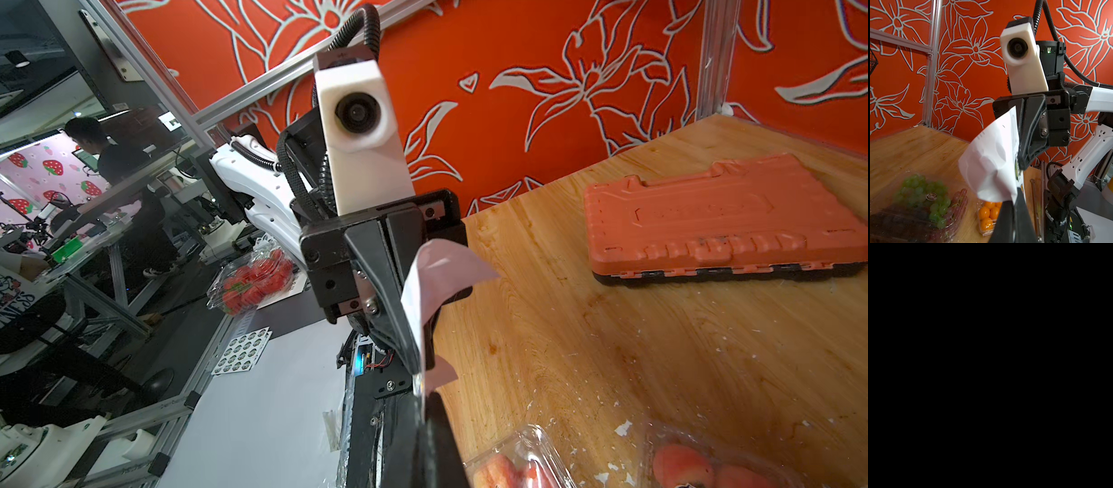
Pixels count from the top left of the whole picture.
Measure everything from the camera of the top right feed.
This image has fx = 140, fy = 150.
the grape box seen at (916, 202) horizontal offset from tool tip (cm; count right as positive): -22.1
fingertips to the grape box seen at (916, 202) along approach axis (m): 0.136
